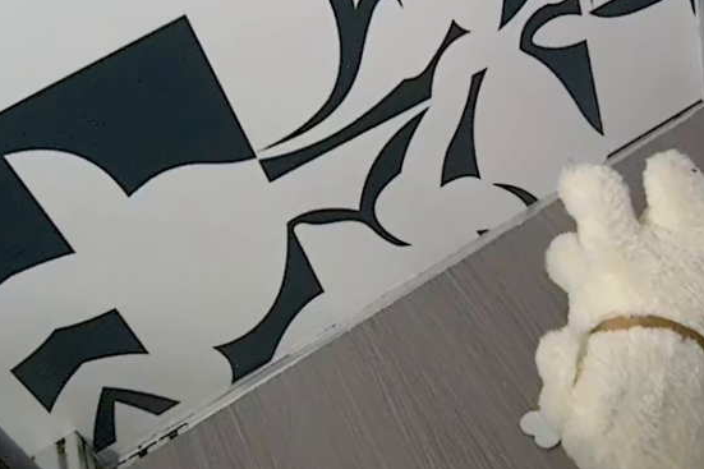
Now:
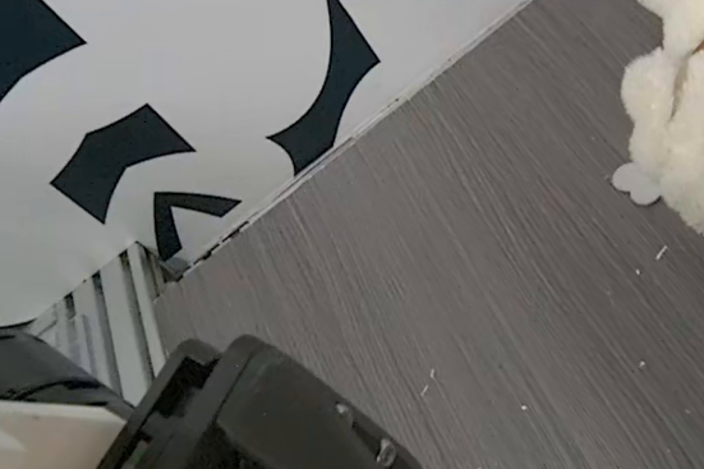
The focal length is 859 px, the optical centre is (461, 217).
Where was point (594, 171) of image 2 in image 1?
[505, 414]
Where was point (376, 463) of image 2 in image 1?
out of view
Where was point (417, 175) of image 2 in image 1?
[350, 399]
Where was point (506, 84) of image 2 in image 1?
[434, 329]
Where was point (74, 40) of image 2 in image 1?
[65, 249]
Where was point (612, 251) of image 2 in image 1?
out of view
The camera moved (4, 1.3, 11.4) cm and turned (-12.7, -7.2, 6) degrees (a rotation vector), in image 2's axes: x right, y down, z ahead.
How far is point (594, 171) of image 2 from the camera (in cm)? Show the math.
In image 1: (505, 414)
Lens distortion: small, but non-square pixels can throw off triangulation
Estimated depth ≈ 57.0 cm
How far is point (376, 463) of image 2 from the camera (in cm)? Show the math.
In image 1: out of view, so can't triangulate
Estimated depth ≈ 18.6 cm
